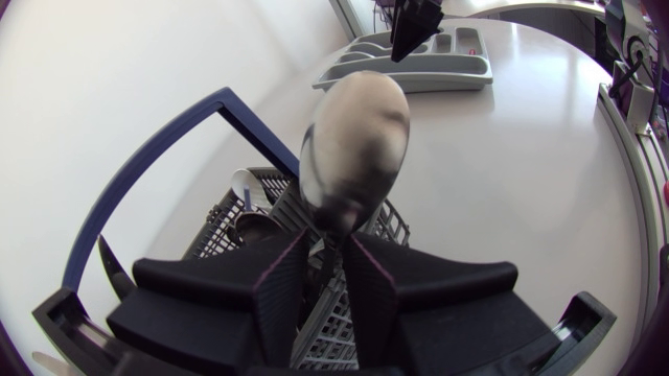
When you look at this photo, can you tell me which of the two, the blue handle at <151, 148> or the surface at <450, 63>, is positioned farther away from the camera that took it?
the surface at <450, 63>
